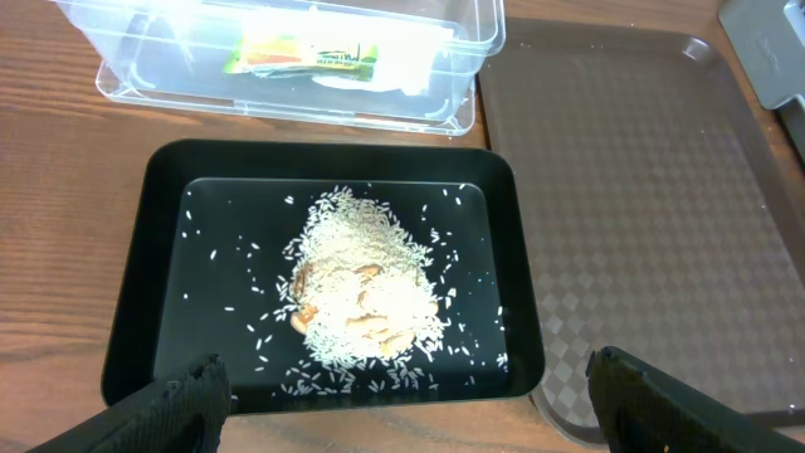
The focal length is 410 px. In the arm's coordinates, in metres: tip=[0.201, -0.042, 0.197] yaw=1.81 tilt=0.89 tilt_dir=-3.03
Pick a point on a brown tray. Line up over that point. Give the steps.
Brown tray: pixel (663, 225)
Where the gripper would land: (353, 395)
Offset right in the picture ≈ 0.273 m
Offset up in the picture ≈ 0.148 m
Picture right, in the arm's axes = (cos(yaw), sin(yaw)) = (cos(1.81), sin(1.81)) = (-0.237, 0.972)
Picture up, in the arm's axes = (-sin(yaw), cos(yaw)) = (-0.972, -0.237)
Move = offset right × picture right + offset up × picture up = 0.273 × (-0.237, 0.972) + 0.148 × (-0.972, -0.237) = (-0.209, 0.230) m
Goal = tip + move = (0.201, -0.042) + (-0.209, 0.230) = (-0.008, 0.188) m
Length of the move = √((-0.209)² + 0.230²) = 0.311 m
Already lined up (within 0.02 m)? 0.311 ≥ 0.02, so no
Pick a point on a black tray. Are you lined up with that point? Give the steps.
Black tray: pixel (228, 181)
Where the gripper would land: (353, 395)
Offset right in the picture ≈ -0.110 m
Offset up in the picture ≈ 0.157 m
Picture right, in the arm's axes = (cos(yaw), sin(yaw)) = (cos(1.81), sin(1.81)) = (-0.237, 0.972)
Picture up, in the arm's axes = (-sin(yaw), cos(yaw)) = (-0.972, -0.237)
Move = offset right × picture right + offset up × picture up = -0.110 × (-0.237, 0.972) + 0.157 × (-0.972, -0.237) = (-0.127, -0.144) m
Goal = tip + move = (0.201, -0.042) + (-0.127, -0.144) = (0.074, -0.186) m
Length of the move = √((-0.127)² + (-0.144)²) = 0.192 m
Lined up (within 0.02 m)? 0.192 ≥ 0.02, so no
